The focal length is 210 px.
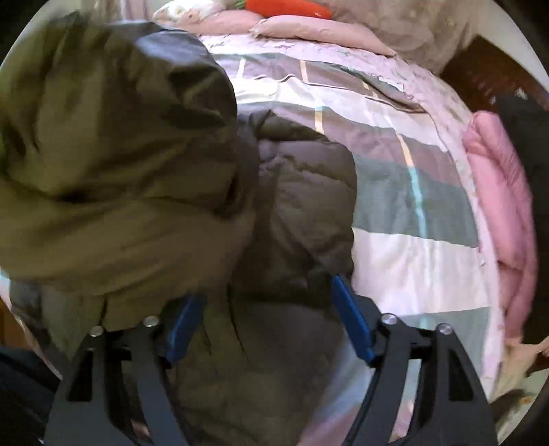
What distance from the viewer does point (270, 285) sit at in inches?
8.93

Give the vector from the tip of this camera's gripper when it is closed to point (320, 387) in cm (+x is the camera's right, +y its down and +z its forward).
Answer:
(6.2, 16.8, 7.3)

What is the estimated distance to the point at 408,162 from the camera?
38.3 centimetres

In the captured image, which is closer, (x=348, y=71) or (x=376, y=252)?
(x=376, y=252)

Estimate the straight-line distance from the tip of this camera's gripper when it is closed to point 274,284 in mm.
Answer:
102

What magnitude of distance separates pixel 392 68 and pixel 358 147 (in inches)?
29.32

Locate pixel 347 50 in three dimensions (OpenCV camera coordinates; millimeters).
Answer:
(363, -823, 697)

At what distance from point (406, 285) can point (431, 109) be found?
2.281 ft

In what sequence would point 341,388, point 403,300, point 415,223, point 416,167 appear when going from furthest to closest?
point 416,167 > point 415,223 > point 403,300 > point 341,388

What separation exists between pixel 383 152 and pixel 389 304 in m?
0.306

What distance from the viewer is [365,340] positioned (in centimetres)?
6.4

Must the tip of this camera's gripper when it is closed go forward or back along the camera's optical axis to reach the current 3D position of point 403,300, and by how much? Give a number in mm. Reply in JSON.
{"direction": "forward", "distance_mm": 133}

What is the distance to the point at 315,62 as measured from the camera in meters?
0.566

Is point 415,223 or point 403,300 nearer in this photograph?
point 403,300

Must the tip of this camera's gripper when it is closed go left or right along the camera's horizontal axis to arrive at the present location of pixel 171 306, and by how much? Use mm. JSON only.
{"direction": "left", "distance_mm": 45}

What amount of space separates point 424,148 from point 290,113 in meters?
0.359

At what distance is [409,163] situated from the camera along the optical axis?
38.2cm

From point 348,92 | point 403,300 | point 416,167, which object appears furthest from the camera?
point 348,92

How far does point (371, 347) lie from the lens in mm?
61

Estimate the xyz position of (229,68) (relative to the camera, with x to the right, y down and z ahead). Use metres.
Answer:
(-0.128, -0.478, 0.514)

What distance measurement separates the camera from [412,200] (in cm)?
34.2

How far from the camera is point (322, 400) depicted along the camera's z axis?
0.195 meters

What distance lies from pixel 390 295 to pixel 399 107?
1.846ft

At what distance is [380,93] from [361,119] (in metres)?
0.222

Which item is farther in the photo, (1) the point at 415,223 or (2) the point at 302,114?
(2) the point at 302,114

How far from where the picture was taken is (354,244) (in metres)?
0.299

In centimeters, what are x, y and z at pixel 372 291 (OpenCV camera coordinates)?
(14.7, 9.7, 26.9)
